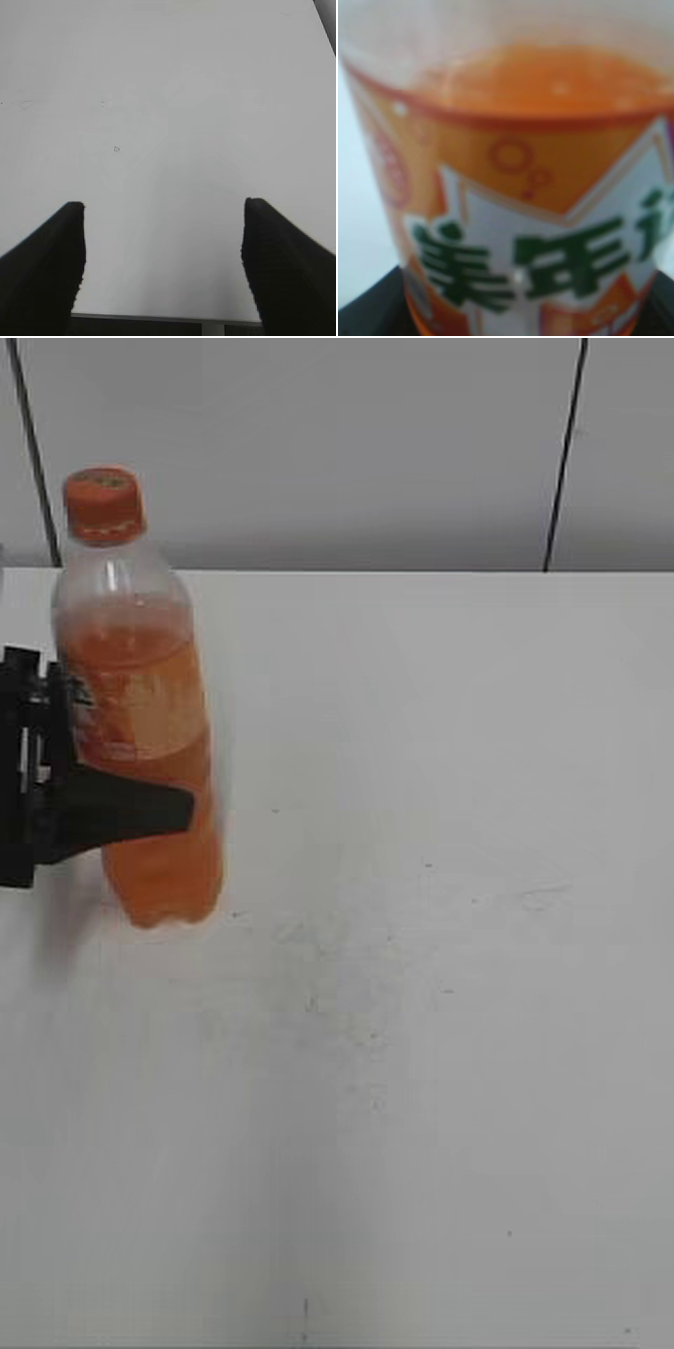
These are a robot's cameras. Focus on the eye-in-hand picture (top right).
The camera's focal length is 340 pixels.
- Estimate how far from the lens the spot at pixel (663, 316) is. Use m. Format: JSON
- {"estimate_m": 0.07}
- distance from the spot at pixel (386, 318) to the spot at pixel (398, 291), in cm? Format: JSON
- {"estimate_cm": 1}
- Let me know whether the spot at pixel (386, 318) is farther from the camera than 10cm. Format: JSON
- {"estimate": false}
